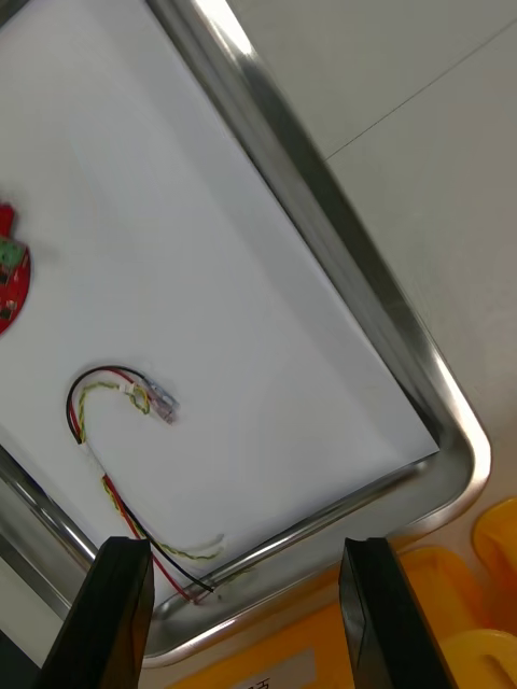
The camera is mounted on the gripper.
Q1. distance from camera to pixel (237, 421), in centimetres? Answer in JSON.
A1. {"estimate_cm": 24.1}

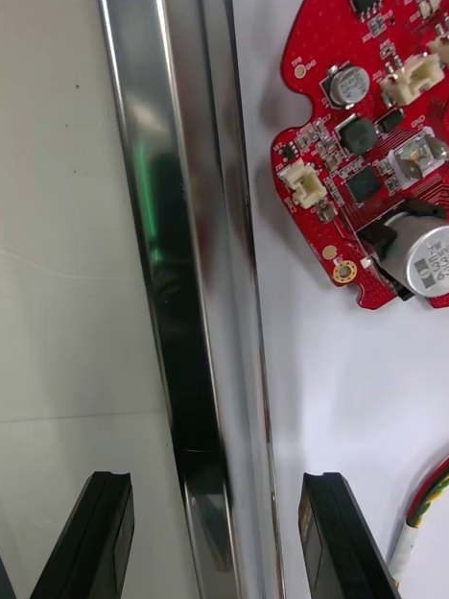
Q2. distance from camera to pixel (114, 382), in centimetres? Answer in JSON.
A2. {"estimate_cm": 11.6}

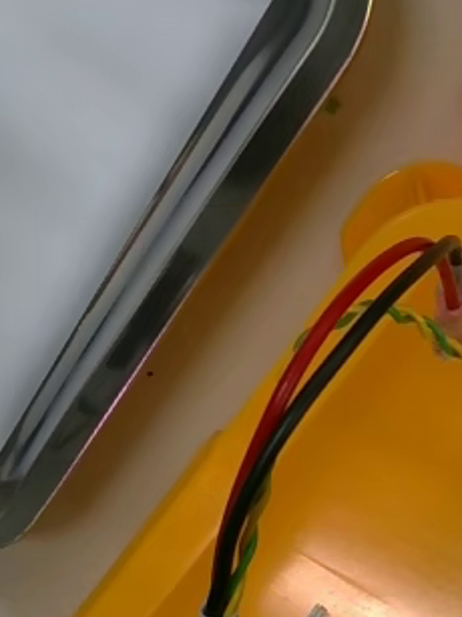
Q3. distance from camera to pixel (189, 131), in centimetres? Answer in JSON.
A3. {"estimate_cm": 23.9}

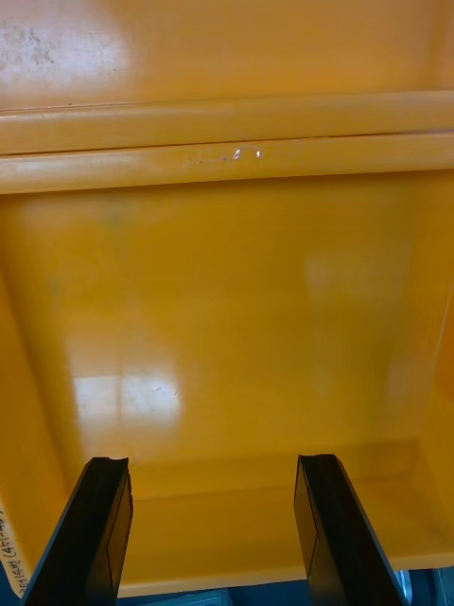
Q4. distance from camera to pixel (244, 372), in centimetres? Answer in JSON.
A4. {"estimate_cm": 27.4}

